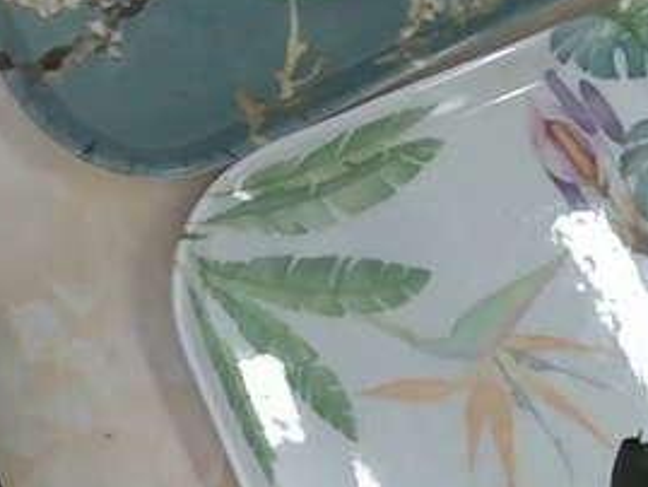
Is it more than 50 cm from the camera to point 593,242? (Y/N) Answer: N
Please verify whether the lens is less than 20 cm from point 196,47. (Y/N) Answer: N
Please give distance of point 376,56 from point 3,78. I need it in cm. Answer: around 10.7 cm
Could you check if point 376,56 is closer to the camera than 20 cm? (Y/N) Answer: N
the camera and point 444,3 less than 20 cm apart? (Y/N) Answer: N
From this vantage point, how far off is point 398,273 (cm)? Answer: around 31.1 cm
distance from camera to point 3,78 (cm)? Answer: around 28.4 cm
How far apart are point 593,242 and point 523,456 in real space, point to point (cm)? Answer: around 6.9 cm
